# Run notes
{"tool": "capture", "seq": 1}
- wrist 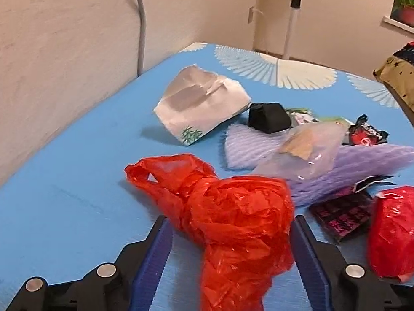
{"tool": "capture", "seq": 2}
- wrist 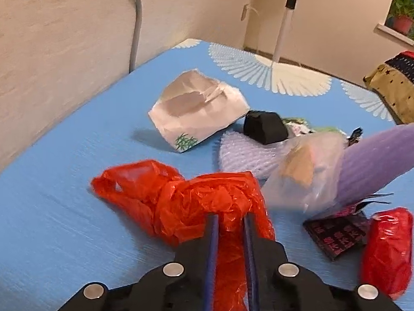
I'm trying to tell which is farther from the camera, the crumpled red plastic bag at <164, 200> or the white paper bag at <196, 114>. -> The white paper bag
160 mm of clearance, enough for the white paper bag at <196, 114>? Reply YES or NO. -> YES
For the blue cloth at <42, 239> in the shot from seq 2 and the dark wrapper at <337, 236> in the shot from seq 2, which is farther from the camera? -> The dark wrapper
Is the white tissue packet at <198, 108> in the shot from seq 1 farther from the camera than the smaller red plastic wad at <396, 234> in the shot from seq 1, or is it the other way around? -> The white tissue packet
